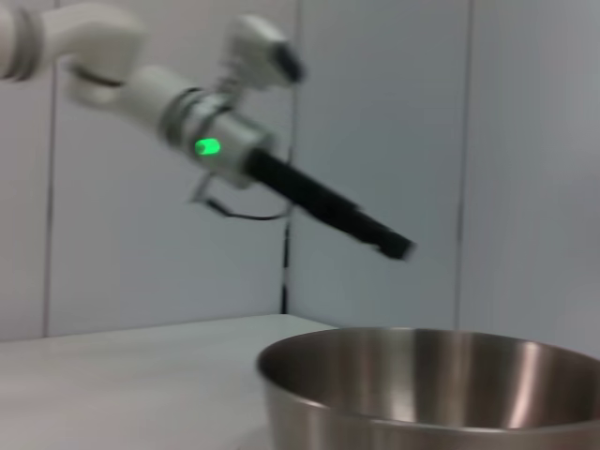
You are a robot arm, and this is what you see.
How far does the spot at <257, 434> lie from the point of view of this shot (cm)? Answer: 46.5
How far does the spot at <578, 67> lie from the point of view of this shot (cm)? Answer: 59.8
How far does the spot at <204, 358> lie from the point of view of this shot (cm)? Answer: 70.9
